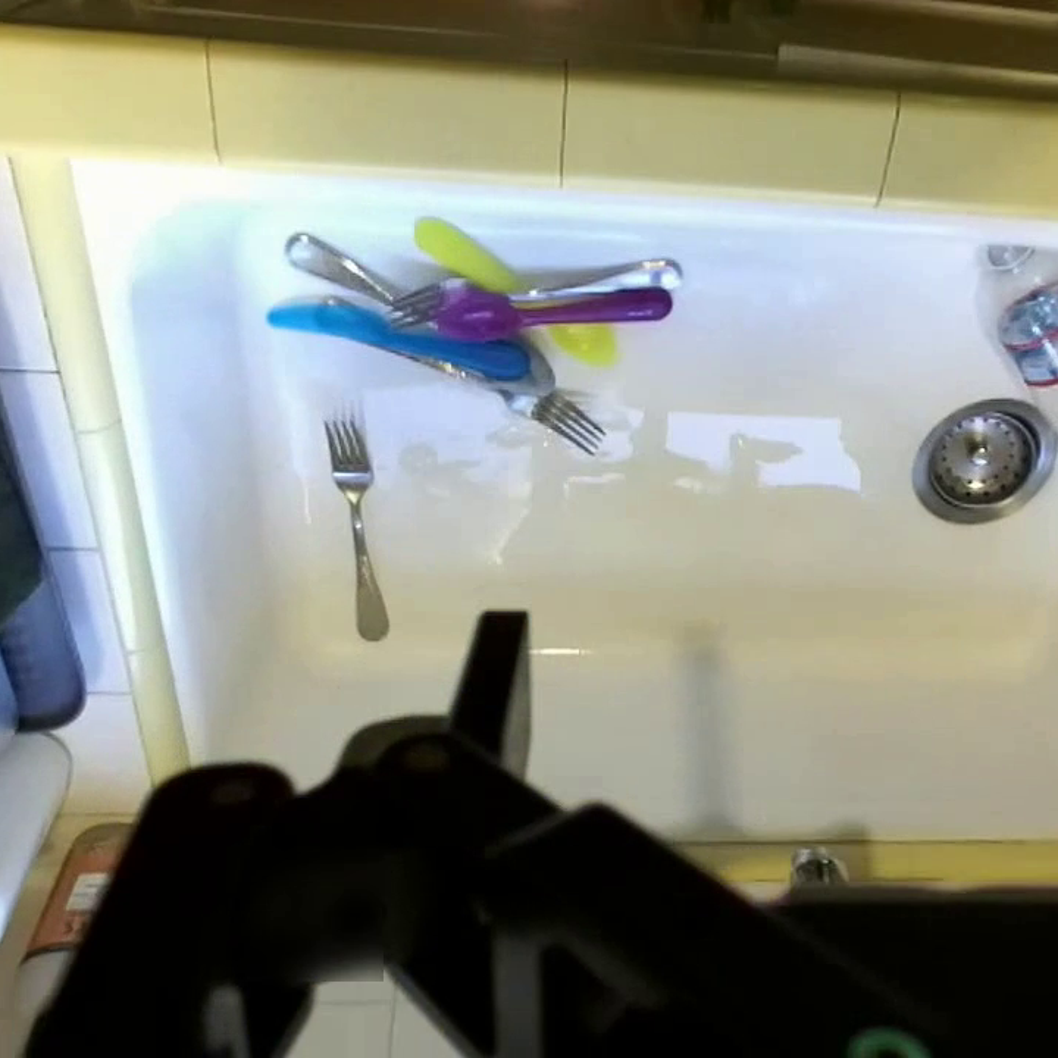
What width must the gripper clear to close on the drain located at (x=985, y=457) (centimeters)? approx. 10.7 cm
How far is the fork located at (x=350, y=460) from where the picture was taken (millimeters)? approx. 771 mm
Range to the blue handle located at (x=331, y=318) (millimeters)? approx. 709 mm
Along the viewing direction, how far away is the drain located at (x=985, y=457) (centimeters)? approx. 82.3 cm
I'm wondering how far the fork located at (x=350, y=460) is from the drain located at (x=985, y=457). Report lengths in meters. approx. 0.475 m
